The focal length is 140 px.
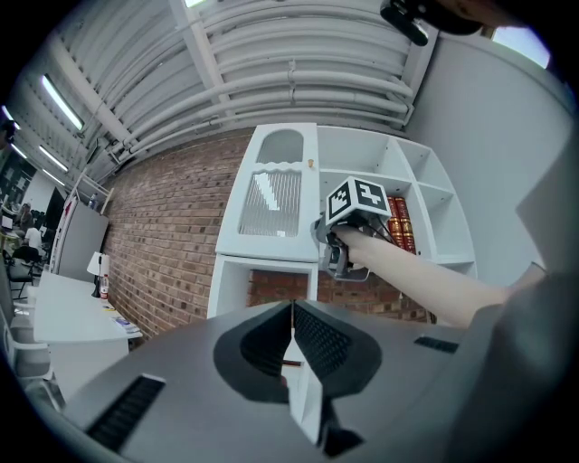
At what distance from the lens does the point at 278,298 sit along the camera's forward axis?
0.598m

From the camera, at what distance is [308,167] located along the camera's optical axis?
44.0 centimetres

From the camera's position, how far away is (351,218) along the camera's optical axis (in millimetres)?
206

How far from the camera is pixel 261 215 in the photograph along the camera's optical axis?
1.325 feet

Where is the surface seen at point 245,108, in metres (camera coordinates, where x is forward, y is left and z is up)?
(0.962, 0.409, 1.132)

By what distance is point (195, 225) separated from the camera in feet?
2.596

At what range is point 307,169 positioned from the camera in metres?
0.437

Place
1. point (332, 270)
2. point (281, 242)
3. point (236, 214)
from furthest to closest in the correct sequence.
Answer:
point (236, 214), point (281, 242), point (332, 270)

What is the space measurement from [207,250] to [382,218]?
2.737ft

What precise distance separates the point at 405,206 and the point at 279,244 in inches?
20.59

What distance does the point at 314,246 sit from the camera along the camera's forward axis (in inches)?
13.55

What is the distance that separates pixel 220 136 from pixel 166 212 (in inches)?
36.91

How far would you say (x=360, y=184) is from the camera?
7.57 inches

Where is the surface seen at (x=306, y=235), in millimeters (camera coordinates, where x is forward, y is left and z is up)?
(356, -41, -10)

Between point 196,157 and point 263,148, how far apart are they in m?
1.030

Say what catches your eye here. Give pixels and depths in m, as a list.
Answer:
- door (276, 194): 0.425 m

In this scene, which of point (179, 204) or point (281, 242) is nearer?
point (281, 242)
